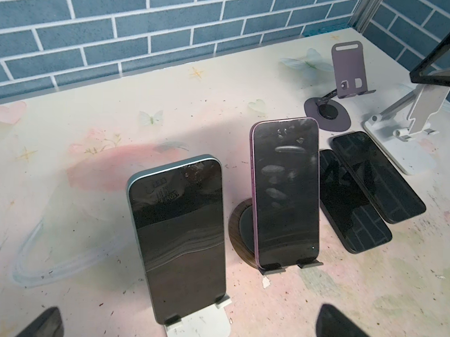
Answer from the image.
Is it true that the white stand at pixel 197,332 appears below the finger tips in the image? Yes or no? Yes.
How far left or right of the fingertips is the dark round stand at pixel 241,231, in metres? 0.066m to the right.
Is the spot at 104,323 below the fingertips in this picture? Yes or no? Yes.
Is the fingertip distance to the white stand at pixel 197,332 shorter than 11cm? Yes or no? No.
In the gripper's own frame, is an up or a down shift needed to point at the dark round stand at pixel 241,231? Down.
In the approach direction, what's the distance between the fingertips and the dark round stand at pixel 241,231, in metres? Approximately 0.188m.
